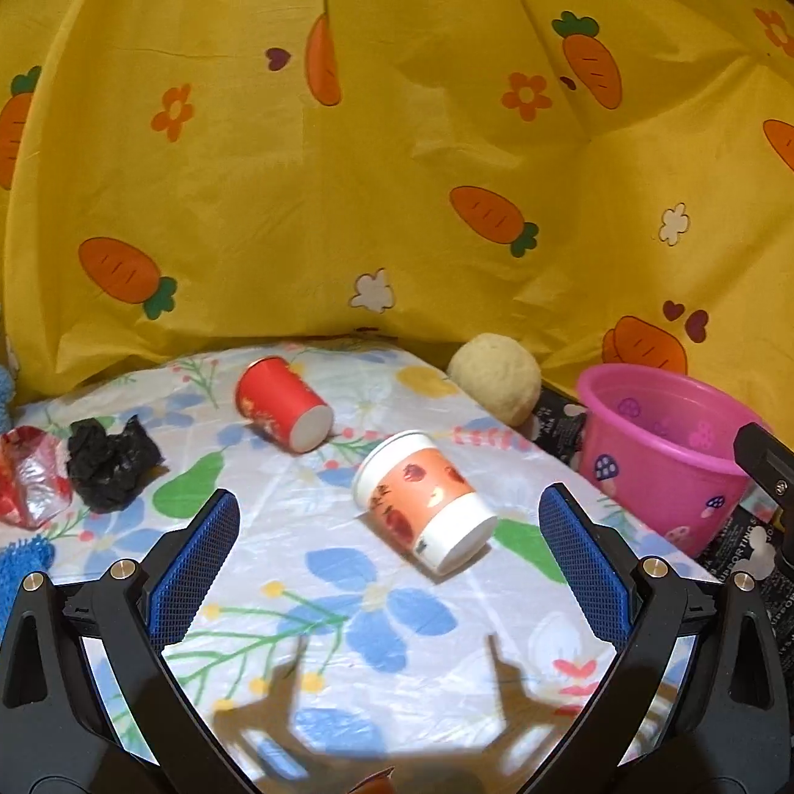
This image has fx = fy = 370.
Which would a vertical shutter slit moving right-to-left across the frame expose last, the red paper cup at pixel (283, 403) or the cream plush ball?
the red paper cup
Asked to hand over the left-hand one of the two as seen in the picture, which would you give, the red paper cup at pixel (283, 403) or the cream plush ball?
the red paper cup
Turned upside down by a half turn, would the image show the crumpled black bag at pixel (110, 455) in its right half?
yes
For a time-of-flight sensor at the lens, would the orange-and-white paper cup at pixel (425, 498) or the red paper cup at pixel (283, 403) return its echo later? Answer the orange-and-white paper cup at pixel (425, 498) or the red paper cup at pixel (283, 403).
the red paper cup
